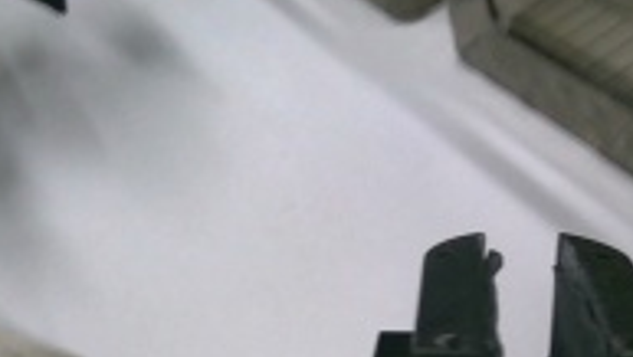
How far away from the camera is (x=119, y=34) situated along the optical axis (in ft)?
1.210

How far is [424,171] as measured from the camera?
0.246 metres

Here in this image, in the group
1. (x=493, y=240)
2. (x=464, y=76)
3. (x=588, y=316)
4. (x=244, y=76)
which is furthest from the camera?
(x=244, y=76)

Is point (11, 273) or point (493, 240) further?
point (11, 273)

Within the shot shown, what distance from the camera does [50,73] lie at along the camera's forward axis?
362 mm

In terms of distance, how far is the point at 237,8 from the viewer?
0.355 metres

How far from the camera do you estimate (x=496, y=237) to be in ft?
0.711

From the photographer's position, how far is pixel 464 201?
231 mm

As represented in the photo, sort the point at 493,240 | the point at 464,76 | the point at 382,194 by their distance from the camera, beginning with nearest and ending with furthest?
the point at 493,240, the point at 382,194, the point at 464,76

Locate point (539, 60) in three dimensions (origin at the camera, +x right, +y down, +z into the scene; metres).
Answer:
(0.072, -0.038, 0.225)

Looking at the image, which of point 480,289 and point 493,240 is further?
point 493,240

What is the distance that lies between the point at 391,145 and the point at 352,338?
0.262 ft

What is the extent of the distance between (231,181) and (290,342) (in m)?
0.078

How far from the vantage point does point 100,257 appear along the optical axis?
267 mm

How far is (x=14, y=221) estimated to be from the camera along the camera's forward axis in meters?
0.296

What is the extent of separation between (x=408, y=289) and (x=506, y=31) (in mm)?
93

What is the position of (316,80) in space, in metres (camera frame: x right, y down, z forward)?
(0.001, -0.040, 0.299)

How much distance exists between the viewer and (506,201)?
22.5 centimetres

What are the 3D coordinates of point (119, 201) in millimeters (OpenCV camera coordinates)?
(-72, 9, 285)

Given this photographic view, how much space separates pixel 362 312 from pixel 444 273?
13.0cm

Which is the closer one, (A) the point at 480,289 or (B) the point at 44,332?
(A) the point at 480,289

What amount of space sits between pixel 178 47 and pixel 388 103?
0.117 metres

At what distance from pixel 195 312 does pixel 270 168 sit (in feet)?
0.206
